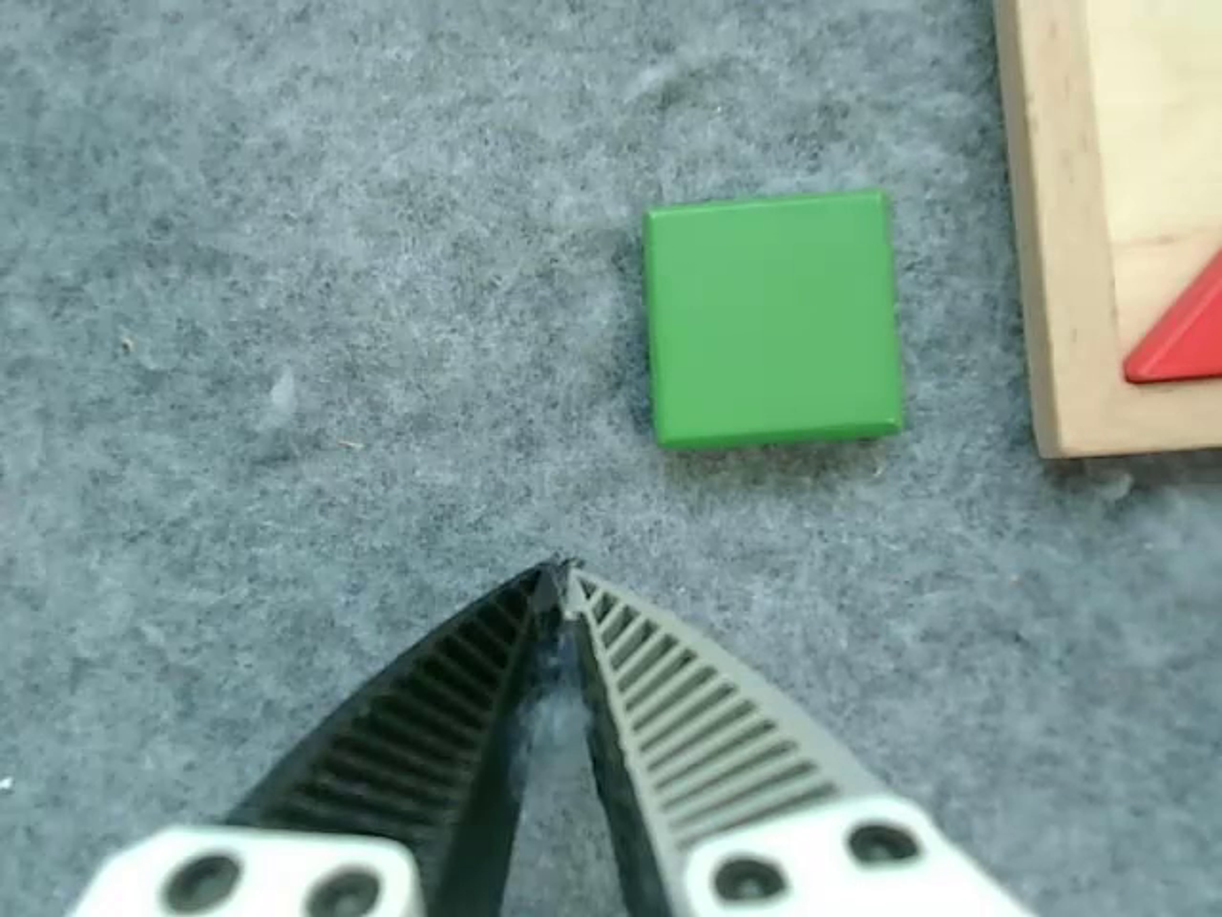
Pushed sideways the short way to the frame's border, which border does the red triangle at pixel <1180, 348> hit, left or right?
=> right
If a laser pointer's dot moved from the green square at pixel <774, 342> to the red triangle at pixel <1180, 348> on a screen displaying this picture, would it travel right or left?
=> right
